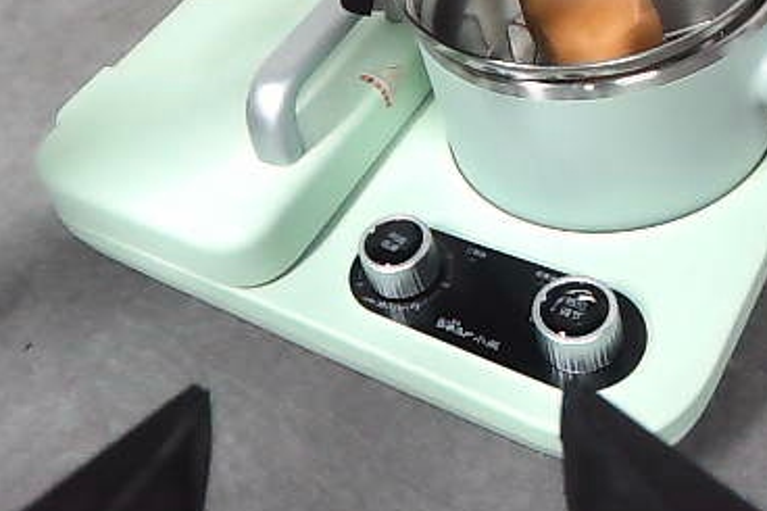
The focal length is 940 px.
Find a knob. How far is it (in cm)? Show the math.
Position in the image: (397, 253)
Endpoints: (386, 218), (412, 297)
Span in pixels = sqrt((412 - 386)^2 + (297 - 218)^2) = 83 px
Actual span ≈ 3.7 cm
Distance = focal length * actual span / span in pixels = 940 * 3.7 / 83 = 41.9 cm
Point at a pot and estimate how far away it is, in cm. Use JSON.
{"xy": [634, 140], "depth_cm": 36.3}
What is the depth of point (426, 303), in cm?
39.7
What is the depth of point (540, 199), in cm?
39.8
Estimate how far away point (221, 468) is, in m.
0.43
